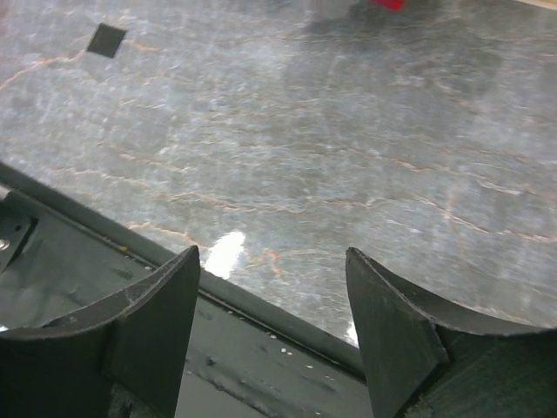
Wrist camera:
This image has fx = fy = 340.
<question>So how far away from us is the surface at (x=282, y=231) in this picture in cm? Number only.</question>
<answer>31.3</answer>
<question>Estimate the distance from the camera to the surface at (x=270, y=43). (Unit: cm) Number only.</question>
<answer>35.1</answer>
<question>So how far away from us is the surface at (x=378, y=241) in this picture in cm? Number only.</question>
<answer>30.0</answer>
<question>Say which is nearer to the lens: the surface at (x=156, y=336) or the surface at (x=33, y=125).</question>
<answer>surface at (x=156, y=336)</answer>
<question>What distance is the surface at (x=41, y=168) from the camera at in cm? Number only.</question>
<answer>35.9</answer>
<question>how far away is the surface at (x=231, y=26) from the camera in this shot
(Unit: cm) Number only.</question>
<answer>36.1</answer>
